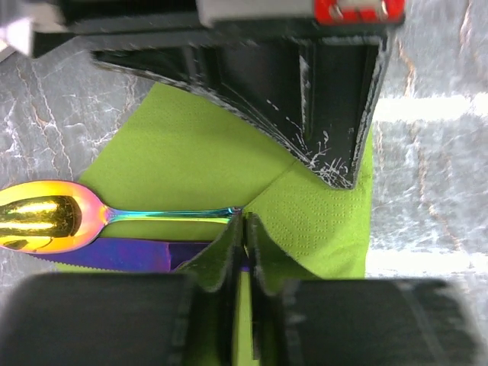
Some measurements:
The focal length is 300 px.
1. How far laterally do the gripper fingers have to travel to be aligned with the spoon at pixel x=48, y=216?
11.0 centimeters to the left.
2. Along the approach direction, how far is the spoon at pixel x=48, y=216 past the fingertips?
1.1 centimeters.
